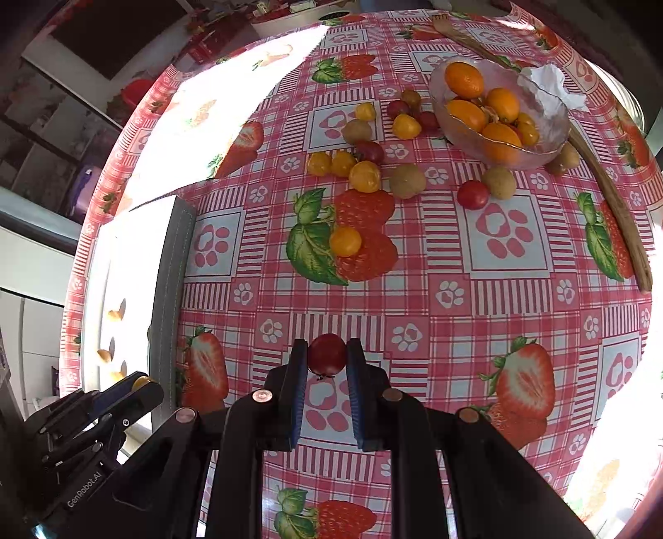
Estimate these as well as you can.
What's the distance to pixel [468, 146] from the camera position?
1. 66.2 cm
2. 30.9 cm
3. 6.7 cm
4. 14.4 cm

4. 14.4 cm

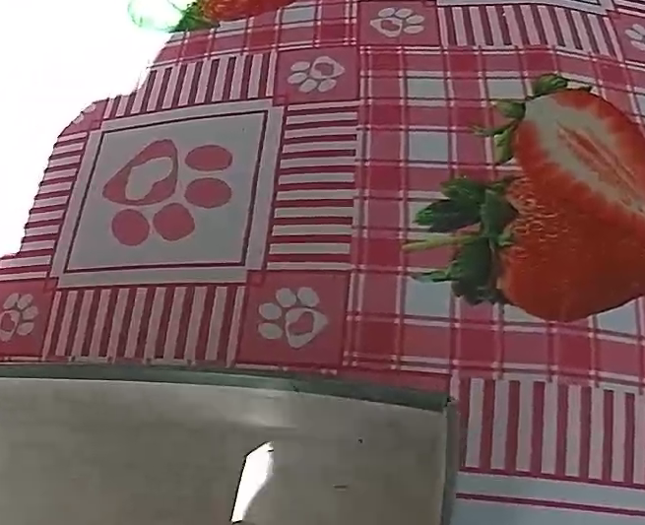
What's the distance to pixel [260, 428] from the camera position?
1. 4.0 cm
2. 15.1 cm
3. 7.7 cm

2. 15.1 cm

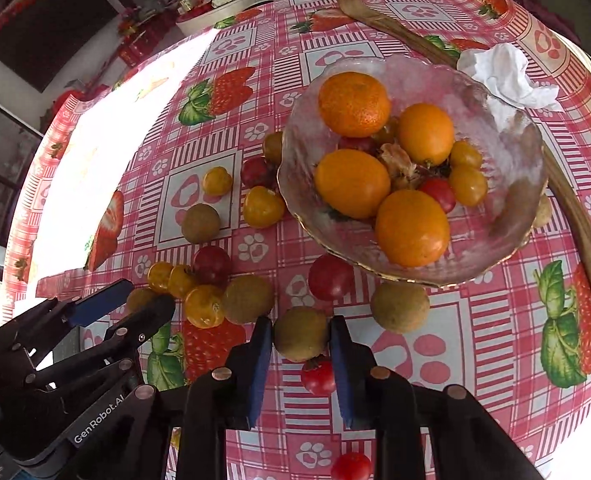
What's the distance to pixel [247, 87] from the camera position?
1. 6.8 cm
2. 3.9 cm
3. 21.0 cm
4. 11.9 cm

3. 21.0 cm

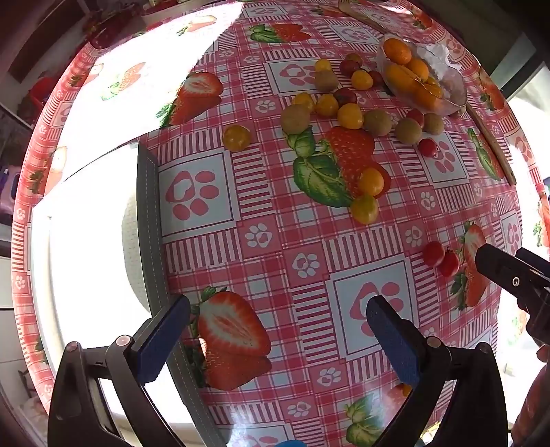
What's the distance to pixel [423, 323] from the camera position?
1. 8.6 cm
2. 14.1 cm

2. 14.1 cm

